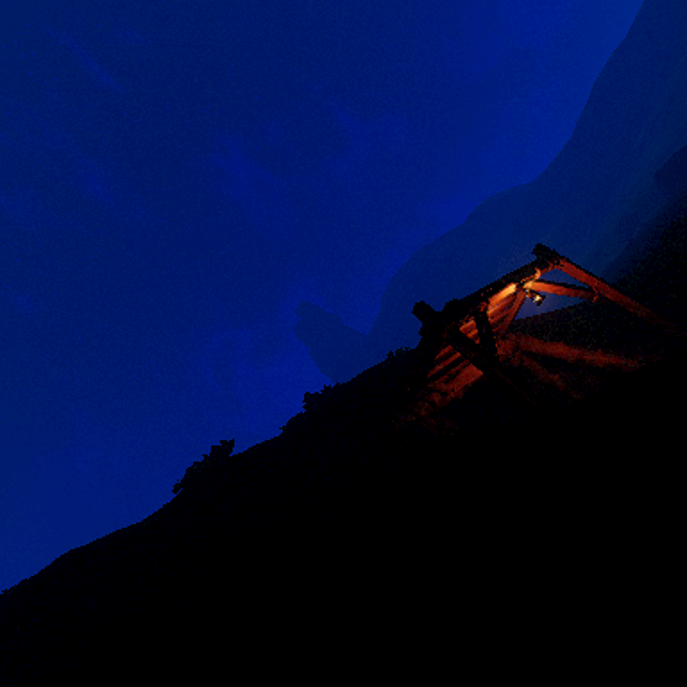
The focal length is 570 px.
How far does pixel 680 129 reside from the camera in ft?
216

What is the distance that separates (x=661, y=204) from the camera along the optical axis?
173ft

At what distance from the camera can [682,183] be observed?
4638 cm

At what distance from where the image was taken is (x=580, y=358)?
489 inches

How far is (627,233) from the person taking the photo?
5869 centimetres

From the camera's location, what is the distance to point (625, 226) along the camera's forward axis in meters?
59.2

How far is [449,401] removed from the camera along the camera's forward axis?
11.3m

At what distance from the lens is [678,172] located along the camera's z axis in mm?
49433

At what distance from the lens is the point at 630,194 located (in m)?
71.7
